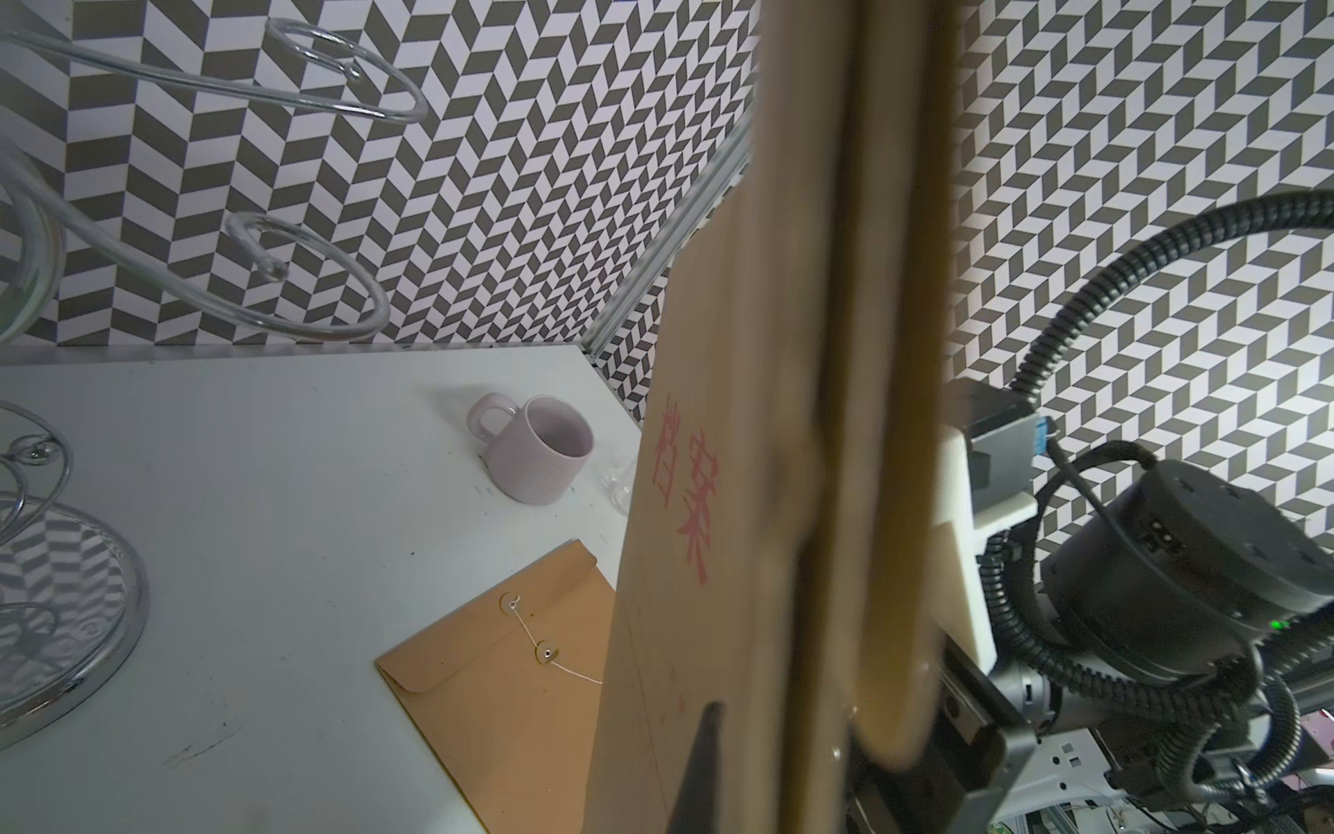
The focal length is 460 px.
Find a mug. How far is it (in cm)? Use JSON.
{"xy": [539, 450], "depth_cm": 51.8}
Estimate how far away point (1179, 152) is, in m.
0.531
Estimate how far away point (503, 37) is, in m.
0.392
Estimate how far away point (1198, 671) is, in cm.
17.0
